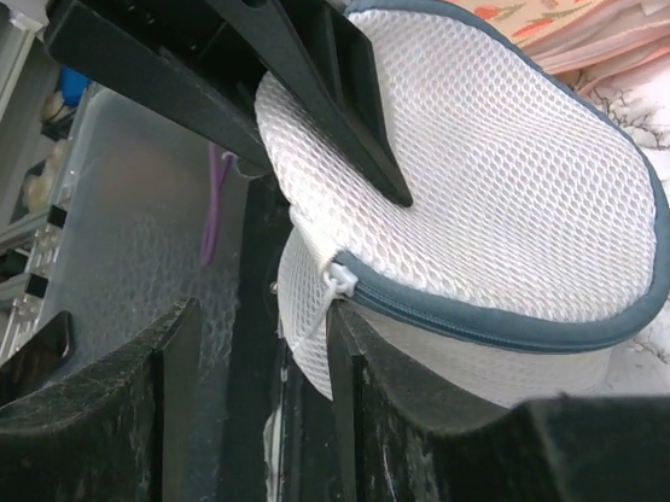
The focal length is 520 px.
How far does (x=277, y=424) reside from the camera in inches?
16.24

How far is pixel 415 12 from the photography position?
0.690 feet

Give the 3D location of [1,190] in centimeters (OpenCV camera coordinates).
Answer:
(-143.8, -26.3, 211.4)

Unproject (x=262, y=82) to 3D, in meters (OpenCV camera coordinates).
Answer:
(-0.026, -0.060, 0.184)

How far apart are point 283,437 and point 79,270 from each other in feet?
1.42

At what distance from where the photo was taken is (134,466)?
0.08 metres

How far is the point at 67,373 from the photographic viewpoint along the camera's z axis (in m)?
0.60

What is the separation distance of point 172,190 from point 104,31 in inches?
19.87

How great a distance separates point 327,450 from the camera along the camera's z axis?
0.38 m

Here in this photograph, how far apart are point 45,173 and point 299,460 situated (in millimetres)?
2274

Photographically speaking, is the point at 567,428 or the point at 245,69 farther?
the point at 245,69

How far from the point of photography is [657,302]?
176mm

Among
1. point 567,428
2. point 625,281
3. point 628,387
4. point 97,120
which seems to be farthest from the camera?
point 97,120

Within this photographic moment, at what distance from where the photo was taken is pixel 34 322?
2.299ft

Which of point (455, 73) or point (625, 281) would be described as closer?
point (625, 281)

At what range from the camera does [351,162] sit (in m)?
0.17

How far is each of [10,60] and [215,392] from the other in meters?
2.33

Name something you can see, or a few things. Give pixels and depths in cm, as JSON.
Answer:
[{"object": "laundry bag", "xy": [518, 177], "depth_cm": 19.5}]
